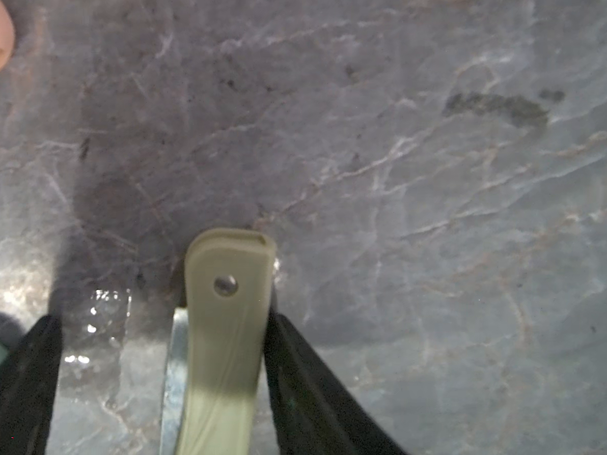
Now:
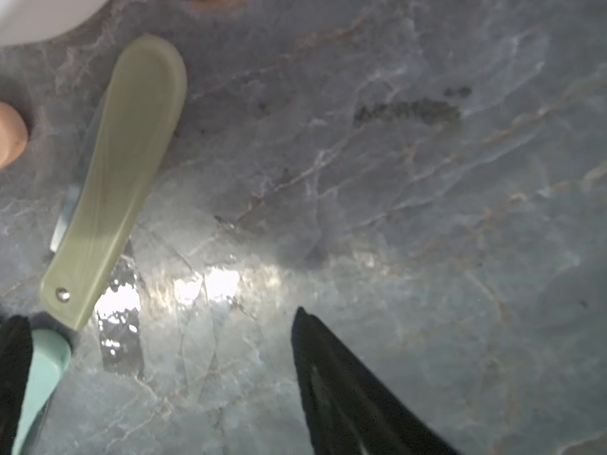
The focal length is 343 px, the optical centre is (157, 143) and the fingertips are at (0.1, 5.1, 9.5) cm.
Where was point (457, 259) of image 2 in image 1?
[501, 278]
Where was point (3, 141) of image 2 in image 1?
out of view
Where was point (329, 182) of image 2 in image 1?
[400, 177]
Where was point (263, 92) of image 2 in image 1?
[354, 53]
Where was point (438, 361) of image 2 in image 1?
[455, 385]
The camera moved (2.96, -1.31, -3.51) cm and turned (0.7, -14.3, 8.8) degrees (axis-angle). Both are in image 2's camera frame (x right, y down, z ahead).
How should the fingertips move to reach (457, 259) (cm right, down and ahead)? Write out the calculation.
Same point in image 1: (501, 278)
Lens distortion: small
Without the rotation = (501, 278) rotated by (-0.7, 14.3, -8.8) degrees = (768, 253)
Disparity in x = 768 − 457 = 311 px
Pixels from centre = 768 − 157 = 611 px
Depth = (focal length × move right − pixels from centre × move ahead) / disparity = (343 × 2.96 − 611 × (-3.51)) / 311 = (1015.28 − (-2144.61)) / 311 = 3159.89 / 311 = 10.2 cm
Right of the camera ≈ 8.9 cm
Down from the camera ≈ 3.2 cm
From the fingertips = (right, down, depth) − fingertips = (8.9, 3.2, 10.2) − (0.1, 5.1, 9.5) = (8.8, -1.9, 0.7) cm
Is that point where the fingertips would close? no
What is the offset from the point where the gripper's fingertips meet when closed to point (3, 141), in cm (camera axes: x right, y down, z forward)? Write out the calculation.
Same point in image 1: out of view, so can't triangulate
Depth by eye ≈ 11.1 cm
Right of the camera = (x − centre x) × depth / focal length = (3 − 157) × 11.1 / 343 = -5.0 cm
Down from the camera = (y − centre y) × depth / focal length = (141 − 143) × 11.1 / 343 = -0.1 cm
From the fingertips = (right, down, depth) − fingertips = (-5.0, -0.1, 11.1) − (0.1, 5.1, 9.5) = (-5.1, -5.2, 1.6) cm
Is that point where the fingertips would close? no
